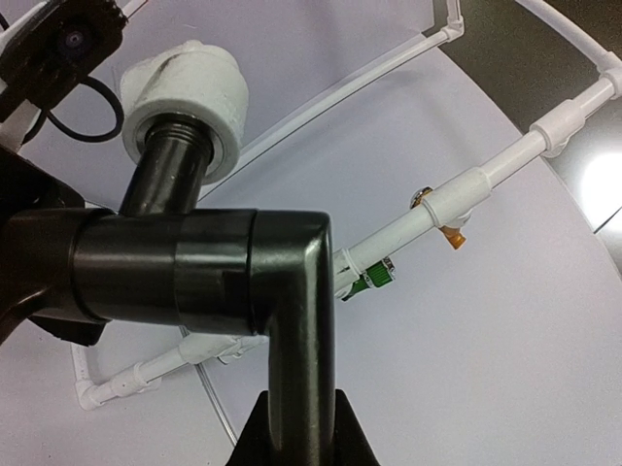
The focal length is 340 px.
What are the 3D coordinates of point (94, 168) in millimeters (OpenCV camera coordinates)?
(-473, -147, 648)

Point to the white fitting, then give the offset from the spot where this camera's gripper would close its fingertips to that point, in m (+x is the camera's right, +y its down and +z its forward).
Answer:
(185, 92), offset (-0.034, -0.089, -0.014)

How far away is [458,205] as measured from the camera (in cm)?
28.0

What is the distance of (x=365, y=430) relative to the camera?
23.90 inches

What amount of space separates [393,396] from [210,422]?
15.58 inches

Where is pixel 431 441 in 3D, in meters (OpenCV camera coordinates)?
(0.258, 0.423, 0.557)

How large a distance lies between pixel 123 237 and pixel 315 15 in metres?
0.71

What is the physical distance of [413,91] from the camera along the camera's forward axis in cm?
74.2

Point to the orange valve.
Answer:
[451, 233]

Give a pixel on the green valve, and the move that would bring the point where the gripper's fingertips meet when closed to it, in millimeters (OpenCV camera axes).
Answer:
(373, 279), offset (80, 2, 292)

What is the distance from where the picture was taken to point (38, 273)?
60mm

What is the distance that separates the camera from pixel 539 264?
565 mm

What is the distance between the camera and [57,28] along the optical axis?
0.09m

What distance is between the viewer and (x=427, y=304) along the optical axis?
631 millimetres

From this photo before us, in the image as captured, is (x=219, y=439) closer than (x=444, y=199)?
No

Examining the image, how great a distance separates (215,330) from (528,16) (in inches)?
46.24

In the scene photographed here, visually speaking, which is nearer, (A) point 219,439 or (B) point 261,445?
(B) point 261,445

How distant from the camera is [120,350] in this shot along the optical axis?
21.49 inches

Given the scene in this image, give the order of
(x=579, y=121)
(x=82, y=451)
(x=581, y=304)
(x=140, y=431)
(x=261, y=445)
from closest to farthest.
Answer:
(x=261, y=445) < (x=579, y=121) < (x=82, y=451) < (x=140, y=431) < (x=581, y=304)

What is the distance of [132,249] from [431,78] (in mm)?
854
